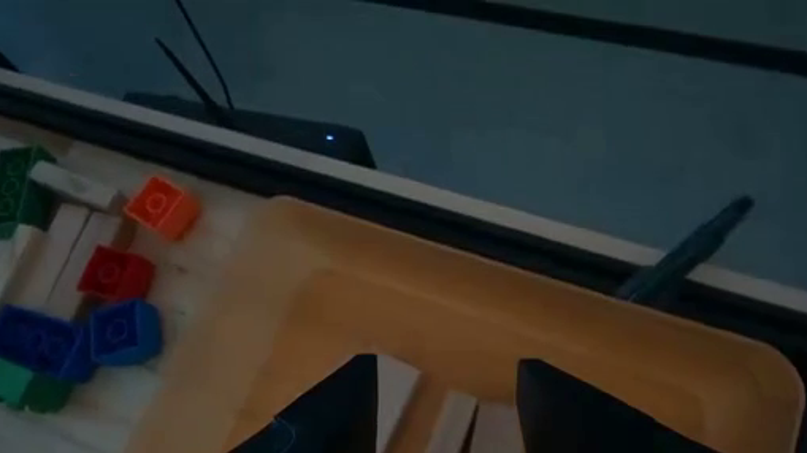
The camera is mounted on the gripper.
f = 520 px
**What's the distance from my viewpoint to the orange tray at (370, 285)?**
It's about 31.0 cm away.

**Does the end effector need a leftward or rightward shift to align with the orange tray at (370, 285)?**
For the orange tray at (370, 285), it's left.

